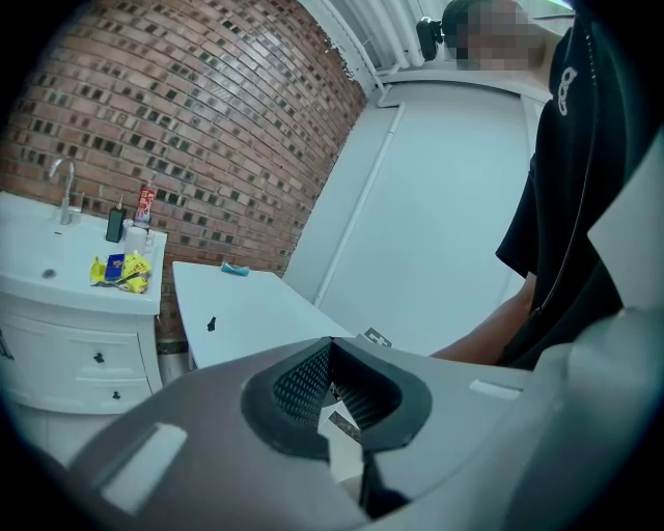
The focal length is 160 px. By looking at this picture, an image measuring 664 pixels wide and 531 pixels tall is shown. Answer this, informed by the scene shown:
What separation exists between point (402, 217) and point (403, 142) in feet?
1.864

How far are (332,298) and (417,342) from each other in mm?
558

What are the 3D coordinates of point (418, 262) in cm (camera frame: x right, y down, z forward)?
(45.2, 0.2, 75.7)

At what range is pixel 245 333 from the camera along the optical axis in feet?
1.337

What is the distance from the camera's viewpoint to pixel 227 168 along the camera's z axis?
0.636m

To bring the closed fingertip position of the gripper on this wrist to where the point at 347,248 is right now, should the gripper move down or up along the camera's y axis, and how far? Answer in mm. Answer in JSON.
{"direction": "up", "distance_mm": 143}

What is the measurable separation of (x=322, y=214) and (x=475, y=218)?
3.165 ft

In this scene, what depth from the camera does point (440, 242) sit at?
71.1 centimetres

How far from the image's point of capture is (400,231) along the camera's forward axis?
0.823m

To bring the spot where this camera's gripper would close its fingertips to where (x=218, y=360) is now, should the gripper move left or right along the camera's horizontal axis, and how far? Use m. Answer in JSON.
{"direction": "left", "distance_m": 0.268}

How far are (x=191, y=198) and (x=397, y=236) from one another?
108.3 cm

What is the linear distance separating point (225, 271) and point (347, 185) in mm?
941

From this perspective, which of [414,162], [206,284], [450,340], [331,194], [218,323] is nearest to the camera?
[218,323]

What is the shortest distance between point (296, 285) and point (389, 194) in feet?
2.968

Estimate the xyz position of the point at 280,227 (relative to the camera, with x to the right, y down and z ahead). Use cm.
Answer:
(-35.5, -24.2, 104.3)

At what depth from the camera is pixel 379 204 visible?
0.907 metres

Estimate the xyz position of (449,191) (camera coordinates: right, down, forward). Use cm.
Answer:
(64.8, -39.3, 70.0)

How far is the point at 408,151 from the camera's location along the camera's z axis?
2.747ft

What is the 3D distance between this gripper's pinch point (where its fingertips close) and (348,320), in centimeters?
86.3

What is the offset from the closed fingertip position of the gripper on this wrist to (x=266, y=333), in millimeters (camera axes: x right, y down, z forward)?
(-218, 174, 345)

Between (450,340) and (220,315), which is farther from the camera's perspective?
(450,340)

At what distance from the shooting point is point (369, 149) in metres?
0.983

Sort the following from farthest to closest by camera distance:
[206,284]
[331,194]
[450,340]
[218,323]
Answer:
[331,194], [450,340], [206,284], [218,323]

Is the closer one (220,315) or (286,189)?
(220,315)

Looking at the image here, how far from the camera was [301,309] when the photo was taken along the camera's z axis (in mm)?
723

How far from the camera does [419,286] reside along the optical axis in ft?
2.426

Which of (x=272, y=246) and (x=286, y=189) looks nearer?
(x=286, y=189)
